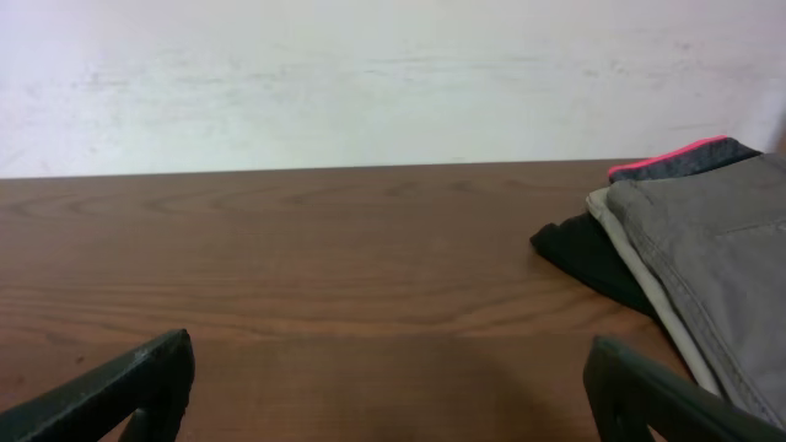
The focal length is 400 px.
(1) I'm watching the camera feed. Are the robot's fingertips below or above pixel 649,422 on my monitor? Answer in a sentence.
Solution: The robot's fingertips appear above pixel 649,422 in the photo.
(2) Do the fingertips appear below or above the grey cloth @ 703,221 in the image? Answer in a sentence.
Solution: In the image, the fingertips are below the grey cloth @ 703,221.
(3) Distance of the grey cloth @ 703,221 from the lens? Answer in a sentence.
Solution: By my estimate, the grey cloth @ 703,221 is 39.2 cm from the camera.
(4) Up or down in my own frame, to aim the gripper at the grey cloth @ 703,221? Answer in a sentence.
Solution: For pointing at the grey cloth @ 703,221, the required vertical shift in the tool frame is down.
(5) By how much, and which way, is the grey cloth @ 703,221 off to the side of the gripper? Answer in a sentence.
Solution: The sideways correction needed to align the end effector with the grey cloth @ 703,221 is 30.9 cm right.
